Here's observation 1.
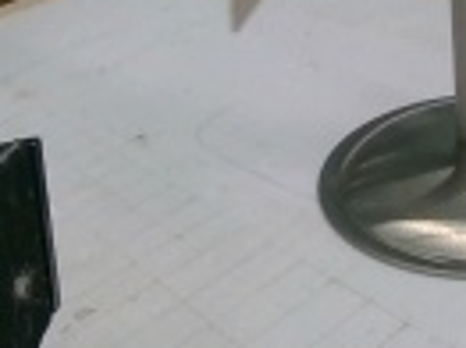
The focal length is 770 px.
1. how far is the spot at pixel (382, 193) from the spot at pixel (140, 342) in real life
about 123 mm
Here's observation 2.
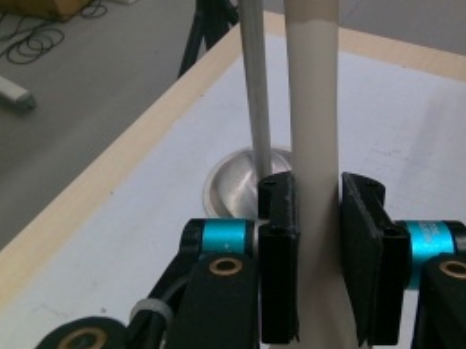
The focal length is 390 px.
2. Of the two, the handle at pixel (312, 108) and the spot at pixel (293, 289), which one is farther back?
the handle at pixel (312, 108)
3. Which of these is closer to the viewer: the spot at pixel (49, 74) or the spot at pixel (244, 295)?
the spot at pixel (244, 295)
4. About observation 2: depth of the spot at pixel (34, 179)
about 1397 mm
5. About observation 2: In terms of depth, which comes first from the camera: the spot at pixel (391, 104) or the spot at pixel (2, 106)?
the spot at pixel (391, 104)
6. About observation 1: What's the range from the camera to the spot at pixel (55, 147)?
about 457 mm
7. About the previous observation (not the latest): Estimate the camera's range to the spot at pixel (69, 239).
about 372 mm
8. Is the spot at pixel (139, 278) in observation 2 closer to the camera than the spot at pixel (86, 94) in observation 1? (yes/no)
yes
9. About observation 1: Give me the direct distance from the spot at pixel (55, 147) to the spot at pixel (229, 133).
about 105 mm
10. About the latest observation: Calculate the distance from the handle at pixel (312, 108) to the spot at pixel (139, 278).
about 355 mm
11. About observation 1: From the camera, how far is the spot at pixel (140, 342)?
about 301 mm
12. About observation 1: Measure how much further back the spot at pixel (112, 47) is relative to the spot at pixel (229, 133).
about 151 mm
